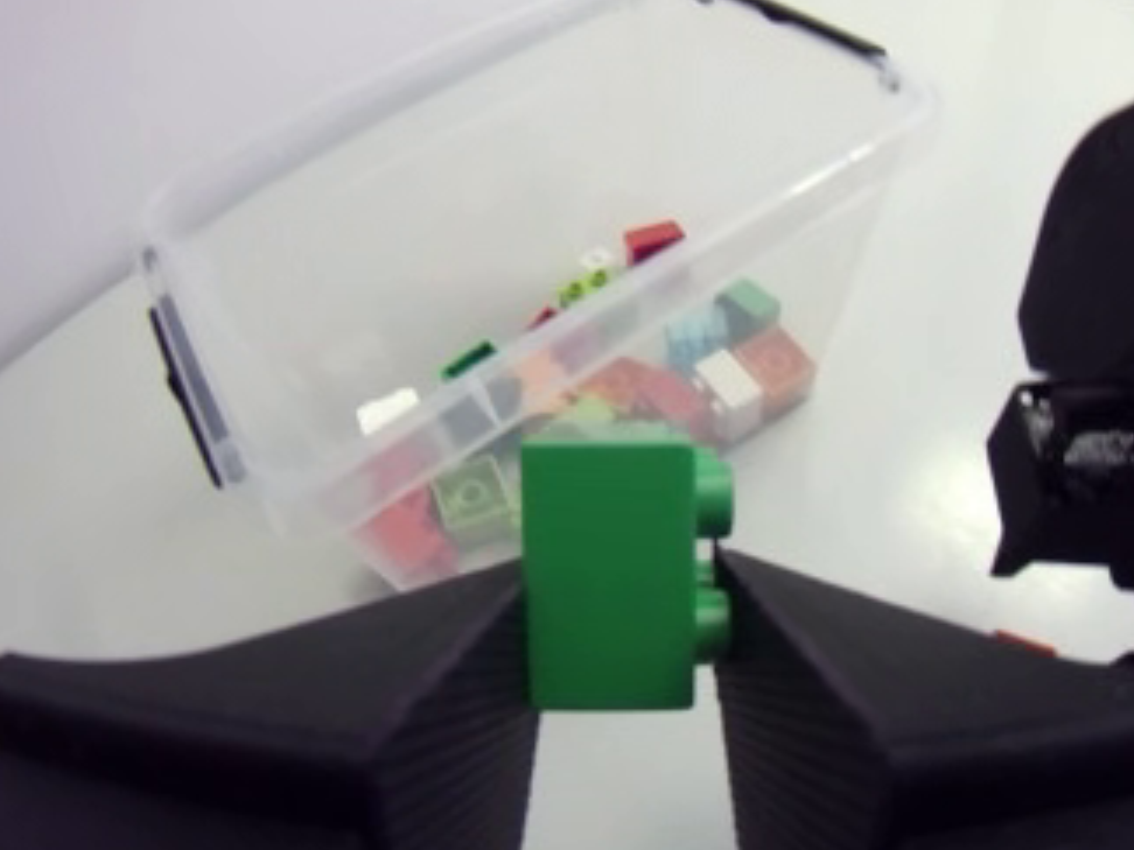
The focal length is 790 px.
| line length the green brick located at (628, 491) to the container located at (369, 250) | 29 centimetres |
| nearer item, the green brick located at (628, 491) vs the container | the green brick |
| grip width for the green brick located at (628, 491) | 2 centimetres |
